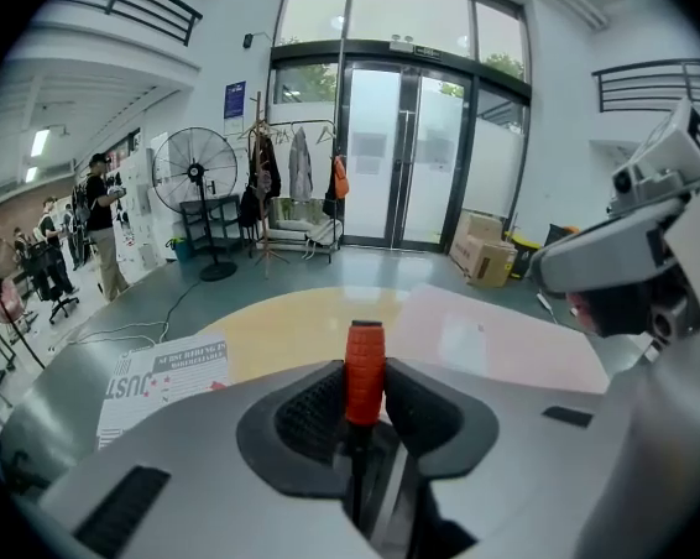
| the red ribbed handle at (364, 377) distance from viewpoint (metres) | 0.08 |
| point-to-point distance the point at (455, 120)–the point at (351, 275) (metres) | 2.31 |
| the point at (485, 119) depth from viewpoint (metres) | 1.56 |
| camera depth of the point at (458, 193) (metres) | 2.07 |
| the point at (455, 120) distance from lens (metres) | 1.64 |
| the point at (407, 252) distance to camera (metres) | 2.44 |
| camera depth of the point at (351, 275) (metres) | 1.90 |
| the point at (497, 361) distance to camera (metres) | 0.17 |
